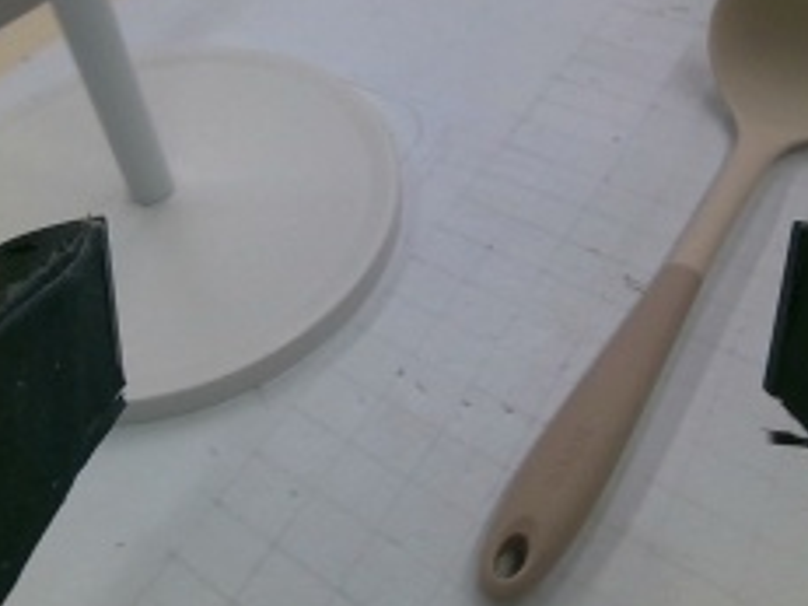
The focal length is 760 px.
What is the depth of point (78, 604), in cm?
22.2
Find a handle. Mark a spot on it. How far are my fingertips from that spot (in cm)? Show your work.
Where the fingertips would meet: pixel (432, 267), depth ≈ 11.4 cm
Handle: pixel (554, 488), depth ≈ 22.0 cm
Ahead = object depth - fingertip depth = 22.0 - 11.4 = 10.6 cm
Right of the fingertips ≈ 4.5 cm
Down from the fingertips ≈ 7.1 cm
Distance = √(ahead² + right² + down²) = √(10.6² + 4.5² + 7.1²) = 13.5 cm
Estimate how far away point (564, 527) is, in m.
0.216
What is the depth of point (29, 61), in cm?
42.6
